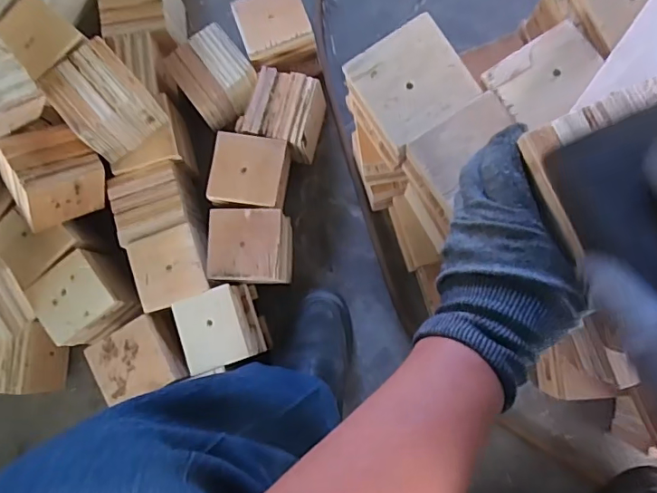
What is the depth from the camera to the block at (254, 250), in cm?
65.6
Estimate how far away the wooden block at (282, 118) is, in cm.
68.2
